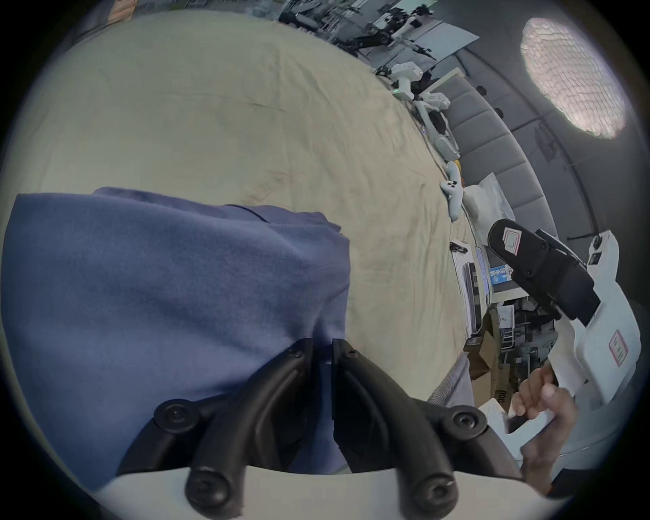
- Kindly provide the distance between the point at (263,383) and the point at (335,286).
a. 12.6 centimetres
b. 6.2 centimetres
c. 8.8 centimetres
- c
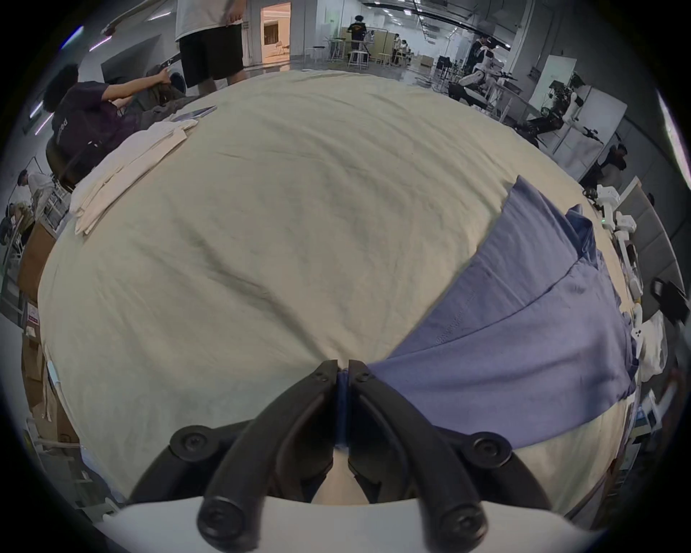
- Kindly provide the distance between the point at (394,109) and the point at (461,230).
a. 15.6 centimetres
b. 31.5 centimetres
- b
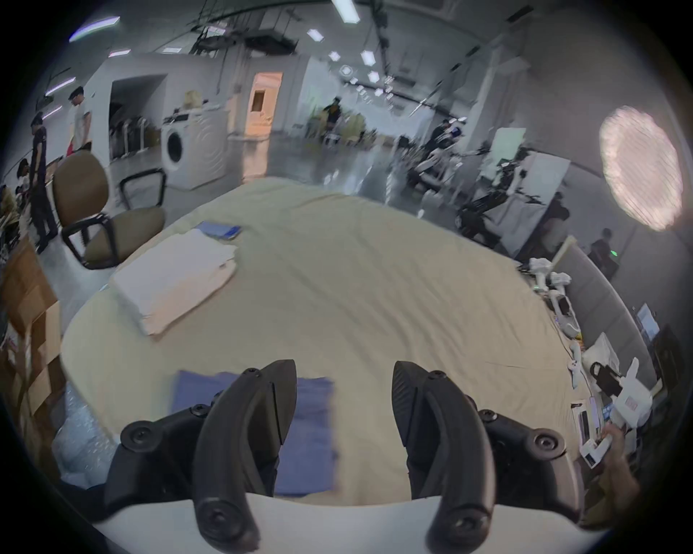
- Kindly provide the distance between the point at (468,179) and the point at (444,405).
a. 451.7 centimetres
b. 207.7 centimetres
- a
